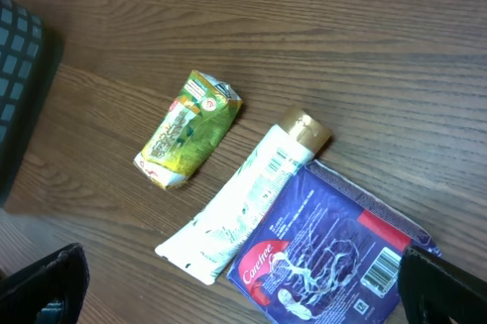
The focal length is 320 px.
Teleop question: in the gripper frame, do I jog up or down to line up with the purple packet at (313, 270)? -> For pointing at the purple packet at (313, 270), the required vertical shift in the tool frame is down.
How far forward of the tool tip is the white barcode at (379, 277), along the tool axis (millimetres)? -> Projected onto the approach axis, the distance from the fingertips to the white barcode at (379, 277) comes to 100 mm.
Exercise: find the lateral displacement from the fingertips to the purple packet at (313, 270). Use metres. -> Centering the tool tip on the purple packet at (313, 270) calls for a sideways translation of 0.056 m right.
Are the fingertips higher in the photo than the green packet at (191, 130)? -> No.
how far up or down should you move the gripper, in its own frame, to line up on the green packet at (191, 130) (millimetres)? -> In the gripper frame, the vertical correction needed to align with the green packet at (191, 130) is 62 mm down.
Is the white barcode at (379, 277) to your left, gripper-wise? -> No
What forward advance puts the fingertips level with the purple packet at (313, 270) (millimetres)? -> The purple packet at (313, 270) lies ahead of the gripper tips, along the gripper axis, by 115 mm.
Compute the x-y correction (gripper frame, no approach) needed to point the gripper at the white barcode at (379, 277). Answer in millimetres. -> The in-plane displacement from the gripper axis to the white barcode at (379, 277) amounts to 100 mm right and 114 mm down.
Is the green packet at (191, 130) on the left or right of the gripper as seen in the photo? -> Horizontally, the green packet at (191, 130) is offset from the gripper to the left.
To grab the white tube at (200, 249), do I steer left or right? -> Measured against the claw, the white tube at (200, 249) lies left.
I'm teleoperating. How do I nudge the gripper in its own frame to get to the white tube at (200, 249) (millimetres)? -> The TCP reaches the white tube at (200, 249) after a tool-frame translation of 41 mm left, 155 mm down and 173 mm forward.
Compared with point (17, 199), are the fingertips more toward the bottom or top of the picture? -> The fingertips are closer to the bottom edge than point (17, 199).
